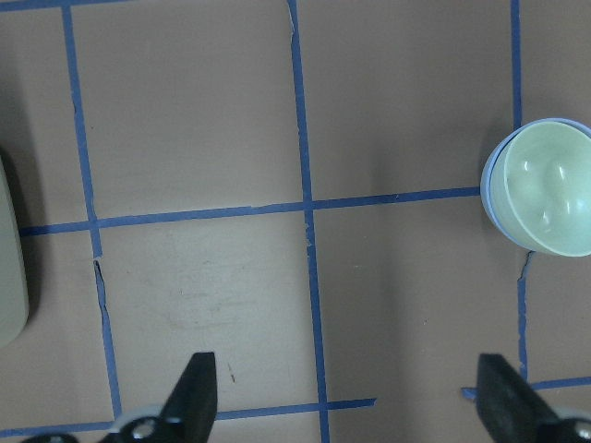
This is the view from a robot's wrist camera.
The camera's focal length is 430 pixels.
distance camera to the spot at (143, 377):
51 cm
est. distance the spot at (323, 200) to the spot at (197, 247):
15 cm
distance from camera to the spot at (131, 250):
49 cm
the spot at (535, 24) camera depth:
47 cm
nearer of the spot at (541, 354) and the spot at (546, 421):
the spot at (546, 421)
